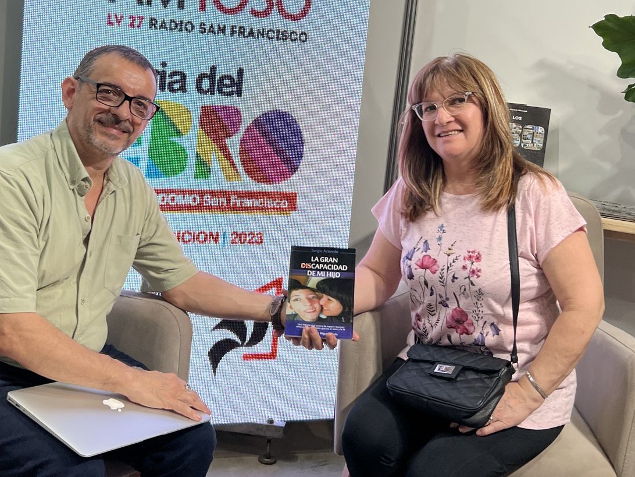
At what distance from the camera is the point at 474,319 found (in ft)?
6.50

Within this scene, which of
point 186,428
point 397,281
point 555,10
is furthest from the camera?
point 555,10

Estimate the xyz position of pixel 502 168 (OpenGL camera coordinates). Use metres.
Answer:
(0.47, 0.18, -1.98)

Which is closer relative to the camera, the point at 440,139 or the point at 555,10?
the point at 440,139

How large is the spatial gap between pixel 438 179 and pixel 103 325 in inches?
38.2

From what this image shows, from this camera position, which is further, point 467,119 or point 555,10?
point 555,10

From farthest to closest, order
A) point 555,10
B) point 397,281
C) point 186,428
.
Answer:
point 555,10, point 397,281, point 186,428

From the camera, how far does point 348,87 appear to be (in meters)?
2.67

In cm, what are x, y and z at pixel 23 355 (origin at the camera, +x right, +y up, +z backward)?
(-64, -25, -163)

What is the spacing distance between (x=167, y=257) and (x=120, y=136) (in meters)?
0.40

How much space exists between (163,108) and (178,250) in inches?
23.6

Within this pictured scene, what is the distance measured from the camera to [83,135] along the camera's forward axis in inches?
71.4

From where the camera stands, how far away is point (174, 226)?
2.55 meters

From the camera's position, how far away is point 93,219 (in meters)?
1.86

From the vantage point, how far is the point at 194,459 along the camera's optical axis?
5.65 ft

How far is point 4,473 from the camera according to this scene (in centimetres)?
153

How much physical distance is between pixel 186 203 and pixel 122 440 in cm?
114

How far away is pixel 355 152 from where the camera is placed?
273 cm

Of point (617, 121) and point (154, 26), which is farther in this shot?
point (617, 121)

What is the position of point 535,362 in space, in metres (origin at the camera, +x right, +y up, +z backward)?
(0.54, -0.30, -1.91)

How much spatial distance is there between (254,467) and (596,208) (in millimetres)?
1492

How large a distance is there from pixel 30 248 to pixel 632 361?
1464 millimetres

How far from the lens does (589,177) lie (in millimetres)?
2928
